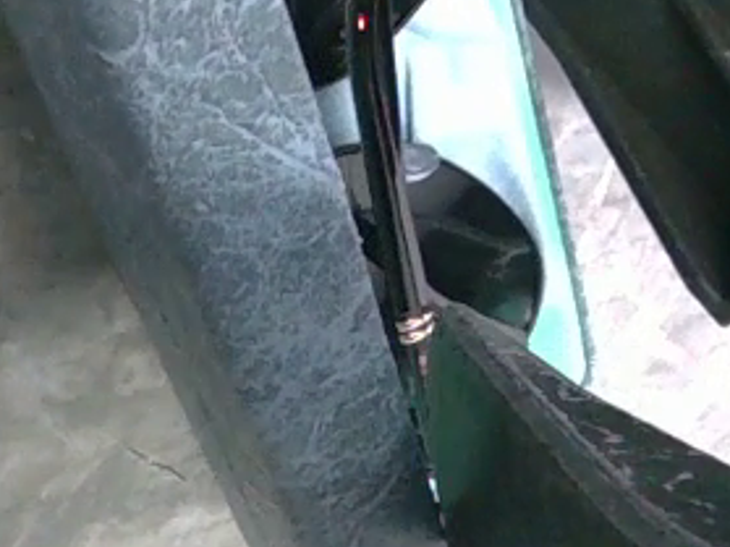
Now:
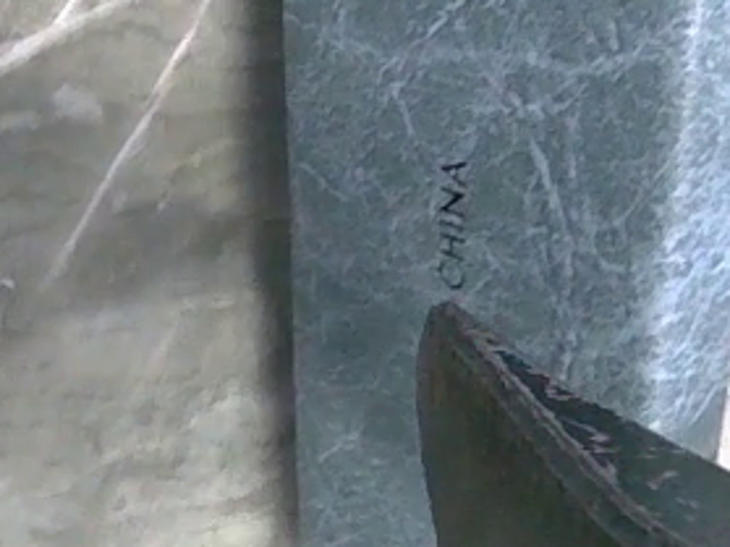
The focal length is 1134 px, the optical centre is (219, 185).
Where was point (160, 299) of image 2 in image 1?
hidden
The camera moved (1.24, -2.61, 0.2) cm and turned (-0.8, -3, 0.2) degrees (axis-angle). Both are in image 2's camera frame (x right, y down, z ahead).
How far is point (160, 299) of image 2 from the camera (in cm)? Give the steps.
Match in image 1: hidden, so can't triangulate
Estimated depth ≈ 19.7 cm
